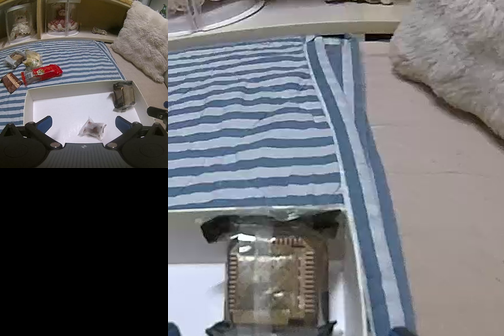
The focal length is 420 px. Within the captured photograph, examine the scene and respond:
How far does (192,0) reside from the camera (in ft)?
1.67

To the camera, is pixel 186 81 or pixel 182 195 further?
pixel 186 81

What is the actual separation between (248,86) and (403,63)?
0.561ft

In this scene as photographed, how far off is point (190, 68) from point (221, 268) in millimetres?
288

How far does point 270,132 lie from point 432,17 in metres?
0.20

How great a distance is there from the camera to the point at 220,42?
0.53 meters

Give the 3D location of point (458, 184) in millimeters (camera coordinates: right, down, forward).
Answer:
(107, 11, 360)

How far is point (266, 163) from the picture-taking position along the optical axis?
13.77 inches

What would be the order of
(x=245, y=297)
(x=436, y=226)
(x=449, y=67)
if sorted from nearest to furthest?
1. (x=245, y=297)
2. (x=436, y=226)
3. (x=449, y=67)

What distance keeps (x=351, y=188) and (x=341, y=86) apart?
5.61 inches

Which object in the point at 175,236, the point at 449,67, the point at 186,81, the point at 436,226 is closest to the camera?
the point at 175,236

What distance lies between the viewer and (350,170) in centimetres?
34.3

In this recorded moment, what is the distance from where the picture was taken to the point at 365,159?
356mm

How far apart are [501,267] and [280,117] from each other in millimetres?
232

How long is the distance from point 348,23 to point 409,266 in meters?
0.35

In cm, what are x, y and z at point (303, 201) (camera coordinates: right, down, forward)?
(-2.5, 2.6, 32.3)

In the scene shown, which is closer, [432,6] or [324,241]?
[324,241]

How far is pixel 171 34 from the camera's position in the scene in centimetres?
53.1

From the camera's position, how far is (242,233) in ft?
0.78

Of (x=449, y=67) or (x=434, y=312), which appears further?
(x=449, y=67)

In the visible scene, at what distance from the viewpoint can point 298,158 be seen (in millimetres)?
354

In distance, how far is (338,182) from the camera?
0.34 metres

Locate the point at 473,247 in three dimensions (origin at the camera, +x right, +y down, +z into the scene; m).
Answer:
(0.107, 0.058, 0.310)
